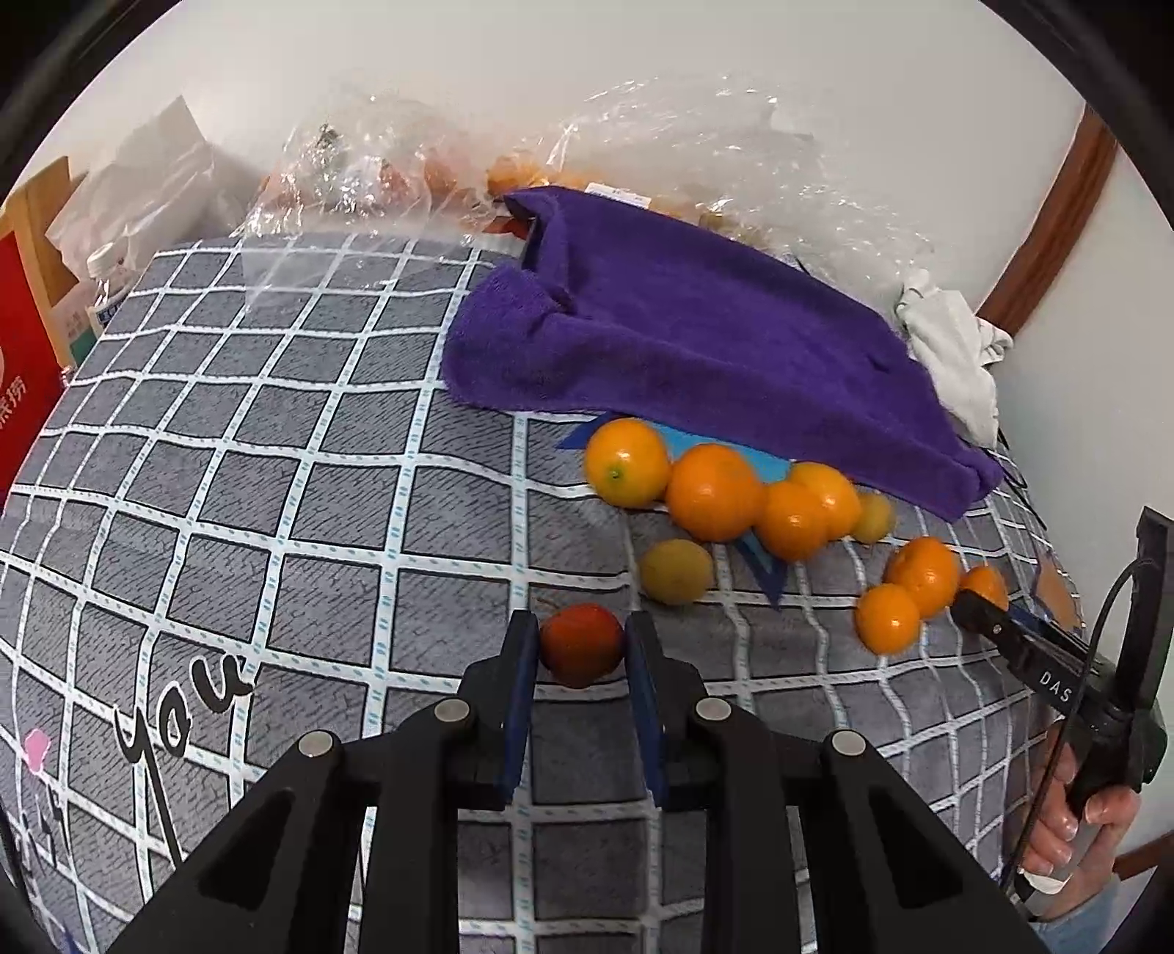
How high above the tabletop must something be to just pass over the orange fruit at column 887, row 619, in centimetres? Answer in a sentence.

It reaches 2.3 cm.

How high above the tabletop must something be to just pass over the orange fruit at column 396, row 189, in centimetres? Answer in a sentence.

It reaches 4.4 cm.

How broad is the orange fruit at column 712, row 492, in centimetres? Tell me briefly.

Maybe 3.9 cm.

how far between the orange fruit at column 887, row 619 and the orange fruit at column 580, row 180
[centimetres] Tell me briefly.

Looks like 39.6 cm.

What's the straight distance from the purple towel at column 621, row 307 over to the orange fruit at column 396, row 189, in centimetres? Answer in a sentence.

The distance is about 18.2 cm.

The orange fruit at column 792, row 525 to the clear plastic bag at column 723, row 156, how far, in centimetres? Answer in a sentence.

I'd say 39.7 cm.

